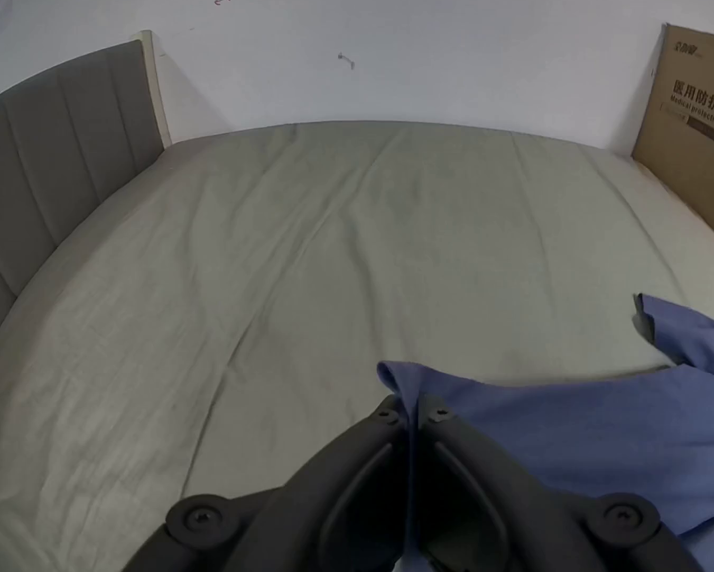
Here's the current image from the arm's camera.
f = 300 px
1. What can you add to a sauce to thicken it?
A cornstarch slurry
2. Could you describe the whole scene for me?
A dark two-fingered gripper is pinching the edge of a blue piece of fabric that lies on a bed covered with a wrinkled grayish-green sheet. A gray padded headboard stands on the left, and a brown cardboard box sits at the upper right. Behind the bed is a pale wall with a few small marks on it.
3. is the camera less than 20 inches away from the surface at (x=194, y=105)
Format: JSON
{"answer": false}
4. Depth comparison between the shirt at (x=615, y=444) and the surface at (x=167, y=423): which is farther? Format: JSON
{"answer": "surface at (x=167, y=423)"}
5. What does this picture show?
It shows a black gripper holding the edge of a blue cloth item on a bed with a grayish-green sheet.
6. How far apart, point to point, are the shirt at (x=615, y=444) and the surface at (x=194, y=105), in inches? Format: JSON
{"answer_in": 43.2}
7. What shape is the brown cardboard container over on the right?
Box-shaped, with flat sides
